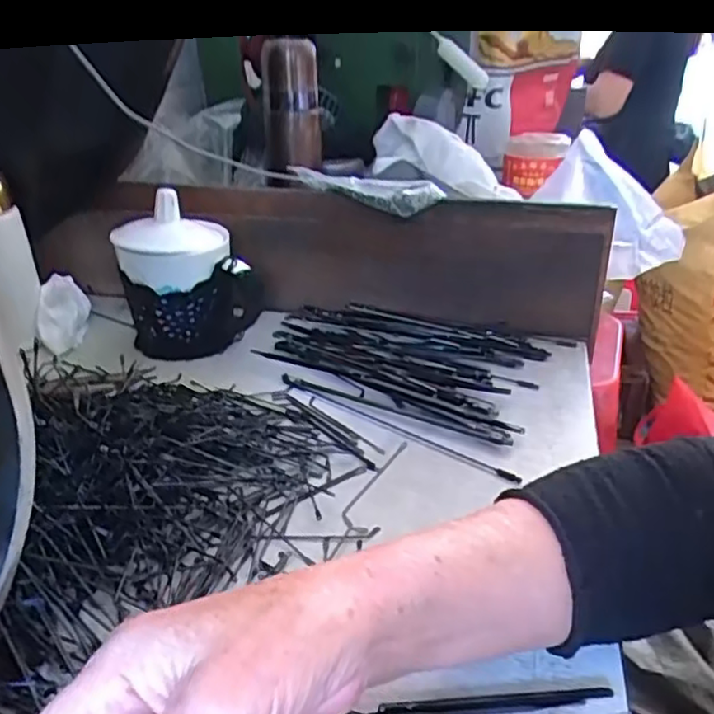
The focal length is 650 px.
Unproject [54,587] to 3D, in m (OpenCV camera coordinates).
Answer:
(-0.141, 0.108, 0.304)

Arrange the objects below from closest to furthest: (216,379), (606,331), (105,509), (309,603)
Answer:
(309,603) < (105,509) < (216,379) < (606,331)

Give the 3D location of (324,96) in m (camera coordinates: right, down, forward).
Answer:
(-0.042, -0.338, 0.844)

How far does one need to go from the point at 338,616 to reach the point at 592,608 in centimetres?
12.0

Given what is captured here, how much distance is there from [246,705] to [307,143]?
605mm

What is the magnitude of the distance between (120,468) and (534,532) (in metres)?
0.216

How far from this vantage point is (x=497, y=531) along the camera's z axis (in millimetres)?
266

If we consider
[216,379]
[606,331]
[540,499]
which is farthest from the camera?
[606,331]

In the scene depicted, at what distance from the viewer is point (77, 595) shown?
0.308m

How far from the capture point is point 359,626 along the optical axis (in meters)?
0.215

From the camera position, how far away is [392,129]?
75.4cm

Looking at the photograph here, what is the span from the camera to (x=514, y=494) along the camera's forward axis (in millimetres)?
294

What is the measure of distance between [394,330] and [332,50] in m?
0.485

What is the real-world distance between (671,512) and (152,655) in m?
0.222

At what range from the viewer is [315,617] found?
8.19 inches

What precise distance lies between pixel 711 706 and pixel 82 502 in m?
0.503

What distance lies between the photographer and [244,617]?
20.6cm

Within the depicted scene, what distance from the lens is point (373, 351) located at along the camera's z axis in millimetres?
540

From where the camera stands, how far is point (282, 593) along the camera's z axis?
21.5cm

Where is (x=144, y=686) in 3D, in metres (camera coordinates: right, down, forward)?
(-0.065, 0.100, 0.199)

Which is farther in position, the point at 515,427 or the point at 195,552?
the point at 515,427

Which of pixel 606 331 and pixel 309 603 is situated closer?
pixel 309 603

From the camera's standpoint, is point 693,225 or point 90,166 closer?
point 90,166
